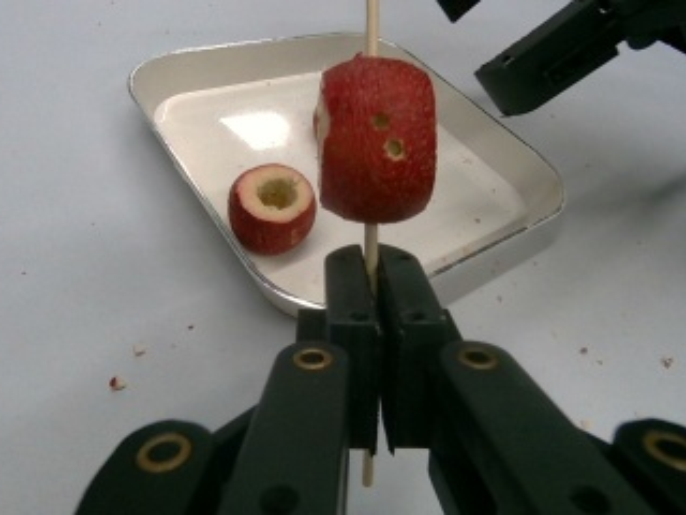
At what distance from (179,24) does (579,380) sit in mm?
262

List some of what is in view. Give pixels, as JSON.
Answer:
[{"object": "skewer", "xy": [374, 28]}]

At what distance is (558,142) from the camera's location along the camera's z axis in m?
0.268

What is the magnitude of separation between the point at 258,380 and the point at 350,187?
8.0 cm

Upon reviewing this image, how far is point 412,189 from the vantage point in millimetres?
73

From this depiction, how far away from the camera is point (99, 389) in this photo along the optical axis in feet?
0.397

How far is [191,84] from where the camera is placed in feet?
0.693

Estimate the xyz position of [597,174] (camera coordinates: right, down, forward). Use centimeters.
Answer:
(13.6, -4.4, 25.5)

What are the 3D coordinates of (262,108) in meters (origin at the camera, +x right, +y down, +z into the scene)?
(-0.038, -0.070, 0.217)

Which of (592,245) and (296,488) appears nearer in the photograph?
(296,488)

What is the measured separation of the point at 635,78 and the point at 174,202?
0.364m

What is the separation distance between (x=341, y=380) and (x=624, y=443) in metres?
0.033

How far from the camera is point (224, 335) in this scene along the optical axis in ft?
0.460

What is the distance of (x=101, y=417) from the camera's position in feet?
0.383

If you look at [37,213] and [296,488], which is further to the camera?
[37,213]

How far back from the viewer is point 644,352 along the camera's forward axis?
17.7 cm

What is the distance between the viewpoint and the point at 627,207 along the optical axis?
24.1cm

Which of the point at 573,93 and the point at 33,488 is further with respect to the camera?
the point at 573,93
